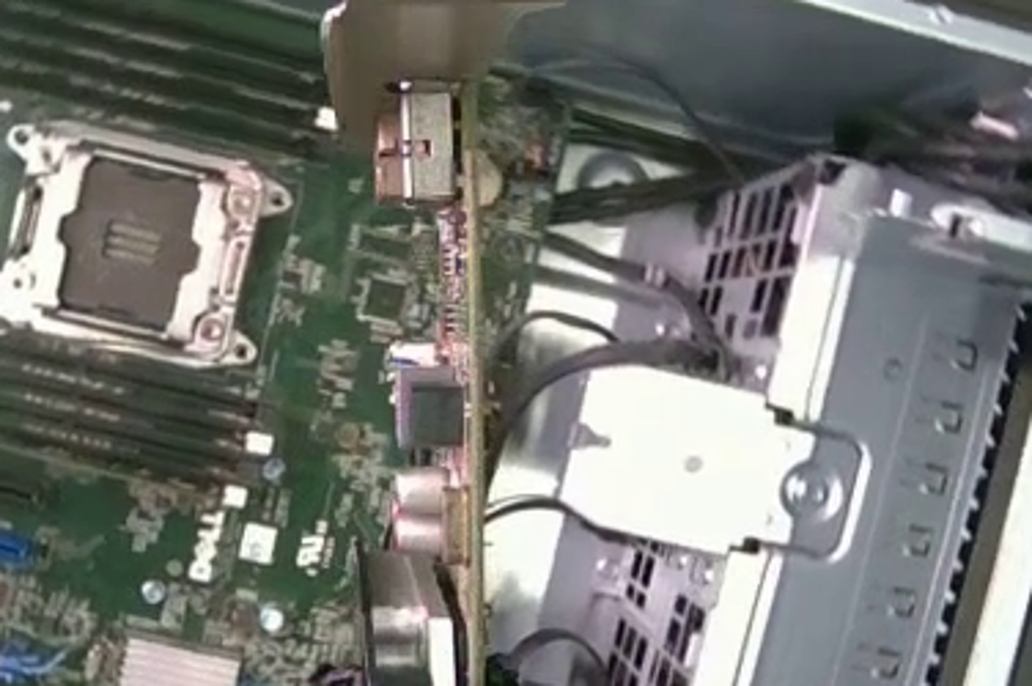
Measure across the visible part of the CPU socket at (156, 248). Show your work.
Physical span ≈ 8.4 cm
Edge pixels: (15, 218), (246, 268)
Span in the image = √((246 − 15)² + (268 − 218)²) = 236 px
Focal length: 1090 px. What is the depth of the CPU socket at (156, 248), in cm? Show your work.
Depth = focal length × physical span / span in the image = 1090 × 8.4 / 236 = 38.8 cm
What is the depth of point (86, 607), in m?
0.392
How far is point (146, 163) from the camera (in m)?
0.383
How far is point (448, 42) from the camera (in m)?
0.132
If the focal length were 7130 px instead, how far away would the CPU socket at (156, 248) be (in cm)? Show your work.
Depth = focal length × physical span / span in the image = 7130 × 8.4 / 236 = 253.8 cm
